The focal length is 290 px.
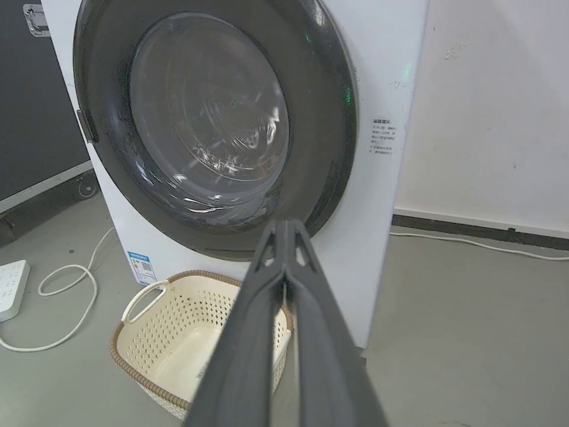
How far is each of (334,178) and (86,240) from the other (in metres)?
1.035

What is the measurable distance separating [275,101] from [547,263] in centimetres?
94.6

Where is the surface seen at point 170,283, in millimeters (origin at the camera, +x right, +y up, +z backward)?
(-246, -152, -621)

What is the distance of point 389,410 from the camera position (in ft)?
1.736

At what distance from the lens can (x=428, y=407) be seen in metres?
0.535

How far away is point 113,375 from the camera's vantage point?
1.960 ft

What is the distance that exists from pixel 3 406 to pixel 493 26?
1382mm

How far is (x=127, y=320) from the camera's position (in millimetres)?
537

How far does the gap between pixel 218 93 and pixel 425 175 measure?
0.717 m

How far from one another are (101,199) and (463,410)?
58.03 inches

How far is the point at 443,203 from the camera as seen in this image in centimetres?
94.5

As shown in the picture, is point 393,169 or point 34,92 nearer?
point 393,169

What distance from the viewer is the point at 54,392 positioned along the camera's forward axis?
56.7cm

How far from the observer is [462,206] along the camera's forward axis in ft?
3.049

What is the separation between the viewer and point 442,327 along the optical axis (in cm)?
68.2

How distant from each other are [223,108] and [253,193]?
0.153 metres

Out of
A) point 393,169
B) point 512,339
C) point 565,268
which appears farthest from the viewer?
point 565,268

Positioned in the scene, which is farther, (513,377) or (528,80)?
(528,80)

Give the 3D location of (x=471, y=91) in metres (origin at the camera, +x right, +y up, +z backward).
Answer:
(0.504, 0.328, -0.775)

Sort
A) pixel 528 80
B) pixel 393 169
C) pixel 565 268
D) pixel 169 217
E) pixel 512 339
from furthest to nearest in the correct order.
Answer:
1. pixel 565 268
2. pixel 528 80
3. pixel 512 339
4. pixel 169 217
5. pixel 393 169

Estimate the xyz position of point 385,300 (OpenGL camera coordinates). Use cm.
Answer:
(26.2, -22.7, -75.8)

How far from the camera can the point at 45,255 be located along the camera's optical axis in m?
0.969

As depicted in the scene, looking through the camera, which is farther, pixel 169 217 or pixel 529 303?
pixel 529 303
